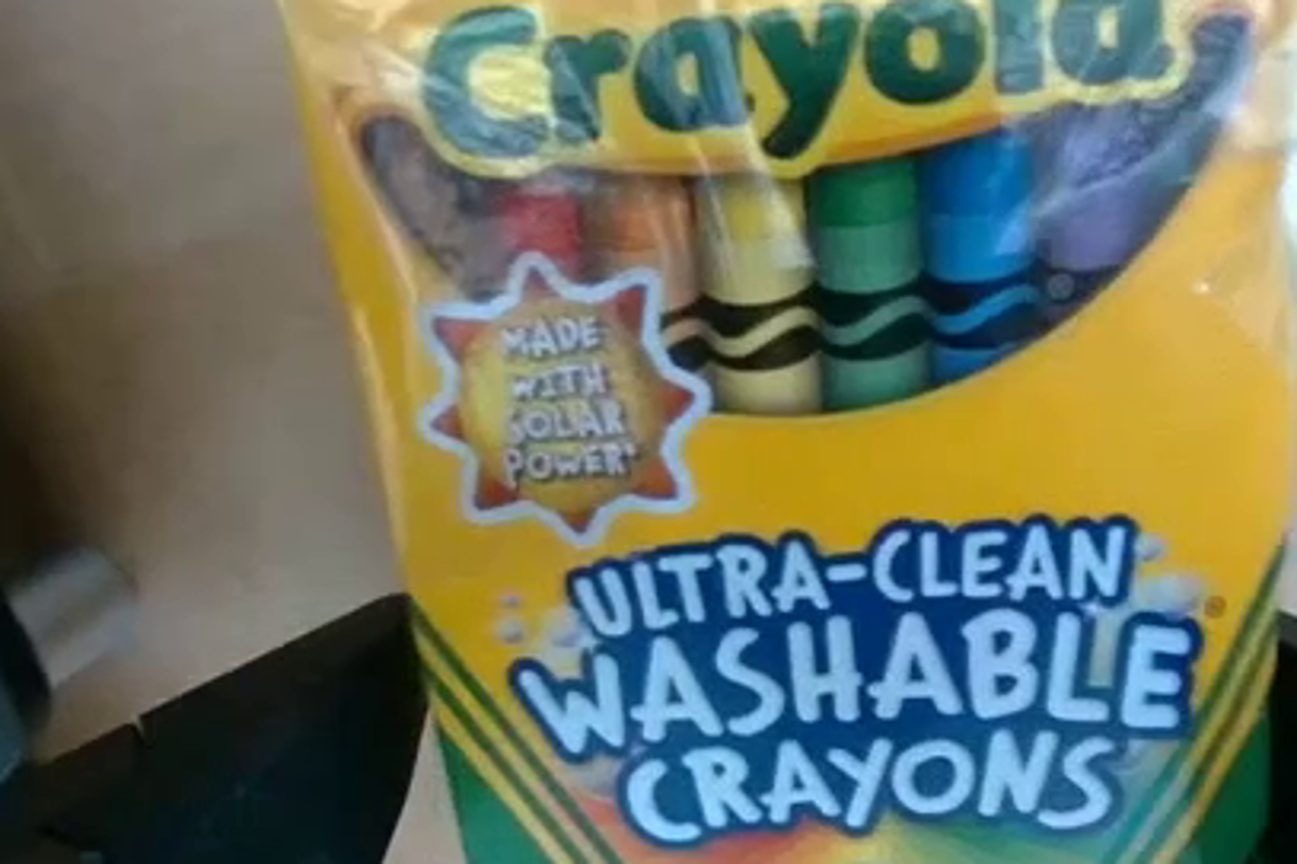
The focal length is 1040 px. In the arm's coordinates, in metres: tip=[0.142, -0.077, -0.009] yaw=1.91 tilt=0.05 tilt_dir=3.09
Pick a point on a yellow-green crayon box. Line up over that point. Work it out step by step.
Yellow-green crayon box: at (842, 642)
Spot straight below the gripper: (795, 647)
Error right in the picture ≈ 0.000 m
Error up in the picture ≈ 0.015 m
Picture right, in the arm's axes = (cos(yaw), sin(yaw)) = (cos(1.91), sin(1.91)) = (-0.333, 0.943)
Picture up, in the arm's axes = (-sin(yaw), cos(yaw)) = (-0.943, -0.333)
Move = error right × picture right + error up × picture up = 0.000 × (-0.333, 0.943) + 0.015 × (-0.943, -0.333) = (-0.014, -0.005) m
Target = tip + move = (0.142, -0.077) + (-0.014, -0.005) = (0.128, -0.082) m
Distance to move = √((-0.014)² + (-0.005)²) = 0.015 m
Lined up before the move (within 0.02 m)? 0.015 < 0.02, so yes
